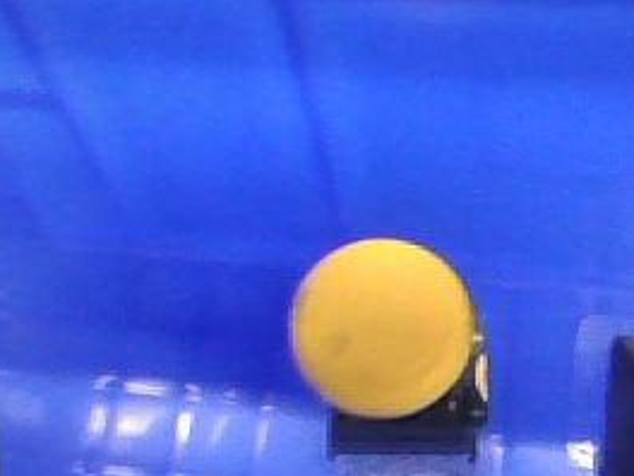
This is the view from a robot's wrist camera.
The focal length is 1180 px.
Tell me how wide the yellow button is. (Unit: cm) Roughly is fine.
4 centimetres

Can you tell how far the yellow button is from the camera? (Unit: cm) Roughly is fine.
25 centimetres

